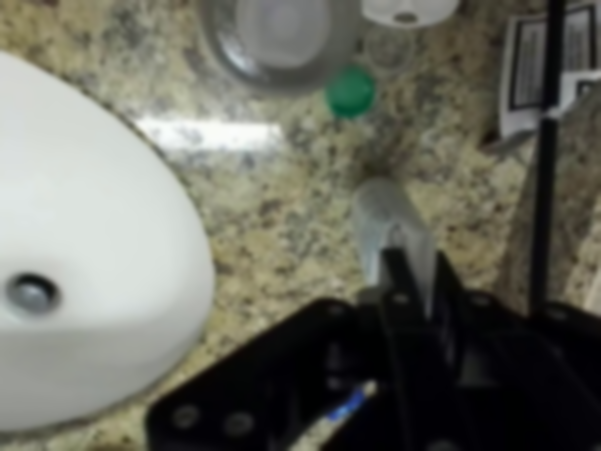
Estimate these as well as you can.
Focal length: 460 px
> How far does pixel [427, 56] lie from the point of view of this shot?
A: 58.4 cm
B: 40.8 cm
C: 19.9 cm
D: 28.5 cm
D: 28.5 cm
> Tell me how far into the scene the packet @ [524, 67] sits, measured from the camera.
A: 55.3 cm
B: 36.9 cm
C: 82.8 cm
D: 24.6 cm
D: 24.6 cm
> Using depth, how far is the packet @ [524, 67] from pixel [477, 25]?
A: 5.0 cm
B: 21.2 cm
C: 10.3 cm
A: 5.0 cm
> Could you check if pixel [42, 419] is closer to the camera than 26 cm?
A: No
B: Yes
A: No
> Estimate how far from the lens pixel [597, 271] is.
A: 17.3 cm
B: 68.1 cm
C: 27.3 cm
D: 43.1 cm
C: 27.3 cm
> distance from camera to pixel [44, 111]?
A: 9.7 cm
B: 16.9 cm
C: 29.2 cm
C: 29.2 cm
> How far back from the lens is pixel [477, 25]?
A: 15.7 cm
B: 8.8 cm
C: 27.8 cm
C: 27.8 cm
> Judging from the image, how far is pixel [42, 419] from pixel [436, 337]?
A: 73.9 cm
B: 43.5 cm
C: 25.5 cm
B: 43.5 cm
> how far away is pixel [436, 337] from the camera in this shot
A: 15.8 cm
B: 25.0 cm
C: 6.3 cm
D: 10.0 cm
D: 10.0 cm
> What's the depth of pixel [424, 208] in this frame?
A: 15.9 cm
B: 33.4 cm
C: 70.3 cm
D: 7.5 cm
B: 33.4 cm
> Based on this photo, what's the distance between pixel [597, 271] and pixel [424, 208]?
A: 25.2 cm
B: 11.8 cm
B: 11.8 cm
